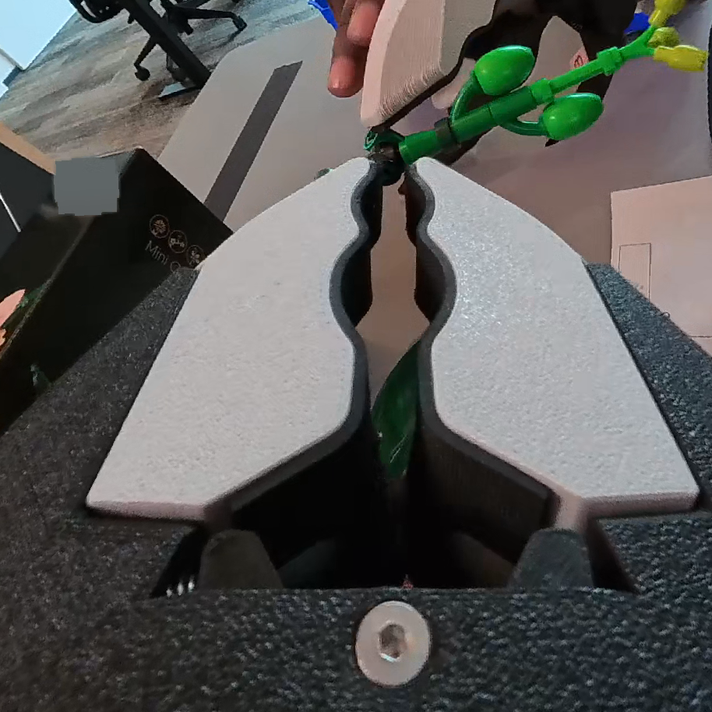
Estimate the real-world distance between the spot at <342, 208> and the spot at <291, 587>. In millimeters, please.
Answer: It comes to 194 millimeters.
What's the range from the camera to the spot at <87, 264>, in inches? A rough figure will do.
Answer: Roughly 12 inches from the viewpoint.
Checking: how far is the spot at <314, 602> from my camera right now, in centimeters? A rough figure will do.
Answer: I'd estimate 6 centimeters.
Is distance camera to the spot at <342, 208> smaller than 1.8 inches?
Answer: no
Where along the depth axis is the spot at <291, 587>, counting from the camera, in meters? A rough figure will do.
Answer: Around 0.27 meters.
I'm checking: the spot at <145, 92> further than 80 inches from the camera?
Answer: yes
